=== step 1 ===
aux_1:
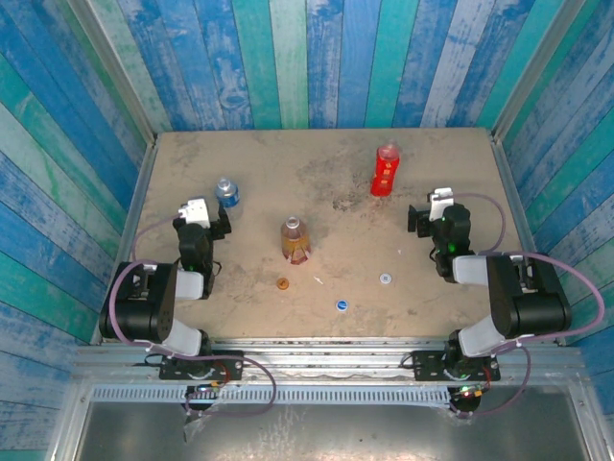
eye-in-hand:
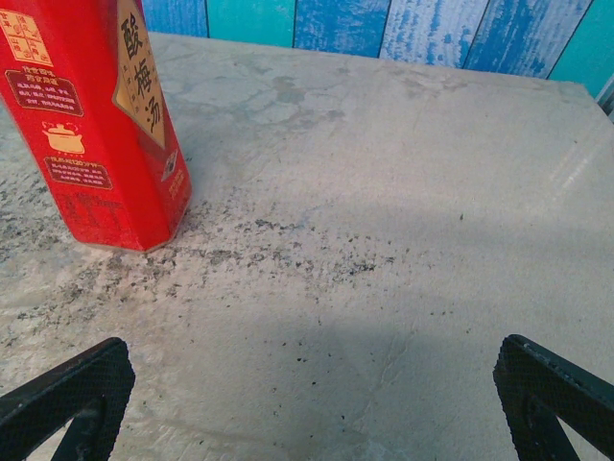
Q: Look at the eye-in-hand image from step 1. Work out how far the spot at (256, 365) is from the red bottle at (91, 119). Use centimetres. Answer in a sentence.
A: Taking depth into account, the spot at (256, 365) and the red bottle at (91, 119) are 12.8 cm apart.
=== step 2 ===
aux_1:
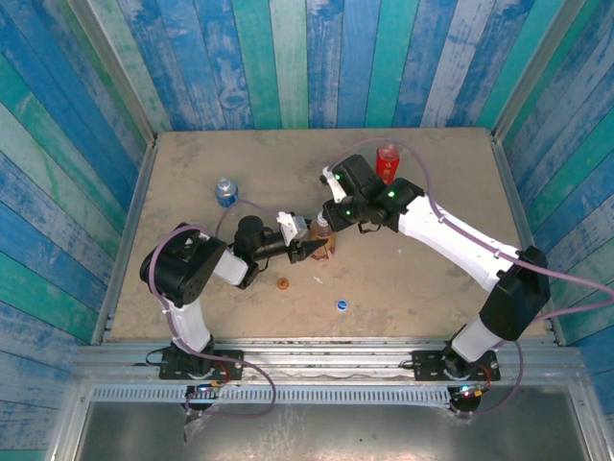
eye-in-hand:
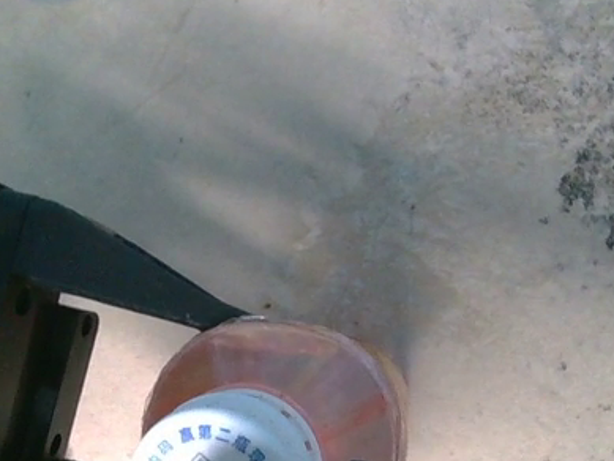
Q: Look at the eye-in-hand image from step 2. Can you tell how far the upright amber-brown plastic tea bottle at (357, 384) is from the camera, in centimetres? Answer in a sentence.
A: Relative to the camera, the upright amber-brown plastic tea bottle at (357, 384) sits at a depth of 14.7 cm.
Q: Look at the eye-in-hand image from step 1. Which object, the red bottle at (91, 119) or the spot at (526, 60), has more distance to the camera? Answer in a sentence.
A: Of the red bottle at (91, 119) and the spot at (526, 60), the camera is farther from the spot at (526, 60).
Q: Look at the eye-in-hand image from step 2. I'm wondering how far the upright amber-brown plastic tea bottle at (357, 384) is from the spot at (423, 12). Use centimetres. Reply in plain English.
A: Straight-line distance, the spot at (423, 12) to the upright amber-brown plastic tea bottle at (357, 384): 23.0 cm.
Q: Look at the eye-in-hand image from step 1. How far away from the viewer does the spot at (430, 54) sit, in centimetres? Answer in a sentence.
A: The spot at (430, 54) lies at roughly 40.9 cm from the camera.
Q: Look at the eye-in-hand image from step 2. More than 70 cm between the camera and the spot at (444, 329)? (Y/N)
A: N.
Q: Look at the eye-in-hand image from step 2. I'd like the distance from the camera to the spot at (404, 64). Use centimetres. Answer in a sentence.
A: Seen from the camera, the spot at (404, 64) lies at a depth of 31.5 cm.
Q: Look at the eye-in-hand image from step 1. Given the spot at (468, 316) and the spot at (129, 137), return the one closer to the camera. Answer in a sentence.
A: Between the spot at (468, 316) and the spot at (129, 137), the one that comes first in depth is the spot at (129, 137).
